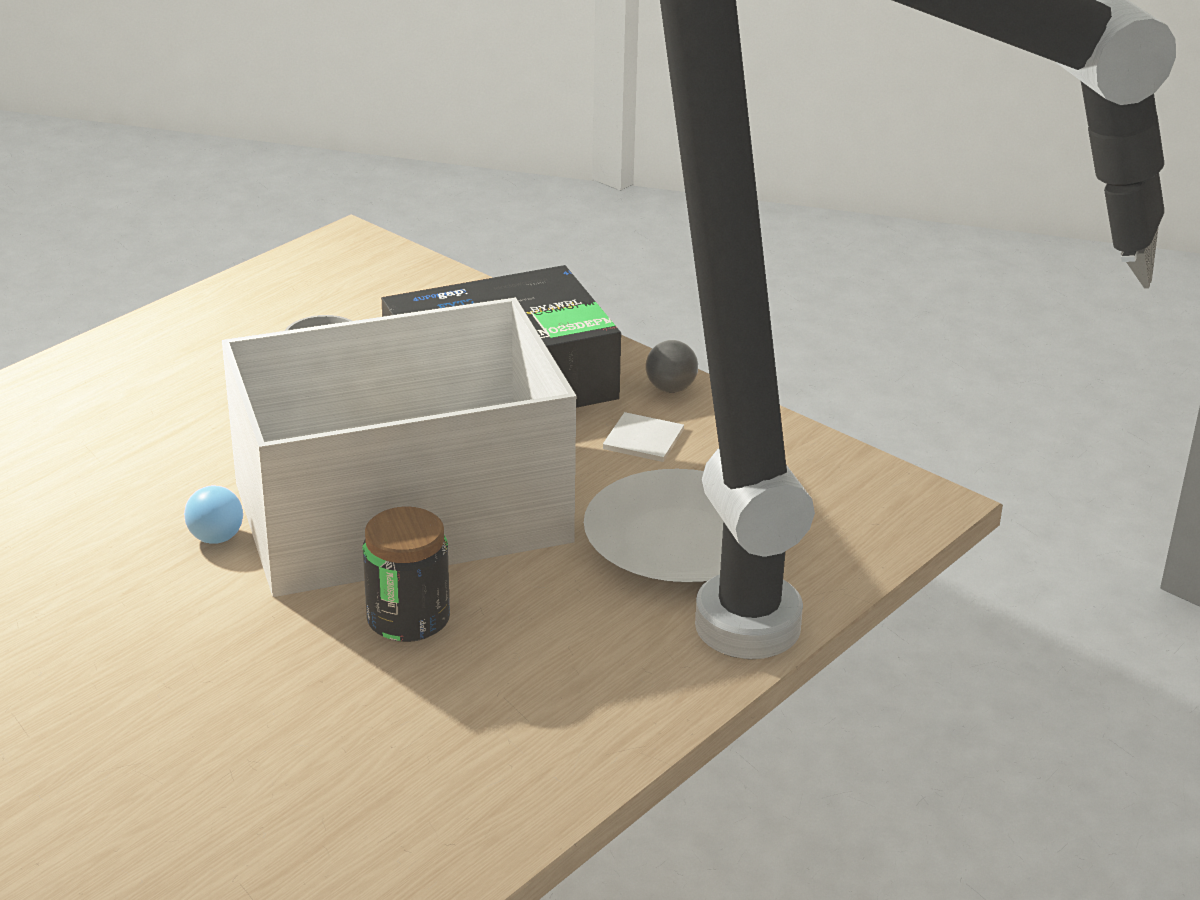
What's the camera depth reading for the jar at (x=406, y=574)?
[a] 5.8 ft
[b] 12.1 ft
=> a
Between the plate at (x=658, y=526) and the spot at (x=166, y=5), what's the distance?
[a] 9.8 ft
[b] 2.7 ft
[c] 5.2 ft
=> a
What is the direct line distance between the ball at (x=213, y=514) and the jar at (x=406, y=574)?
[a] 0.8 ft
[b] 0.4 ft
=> a
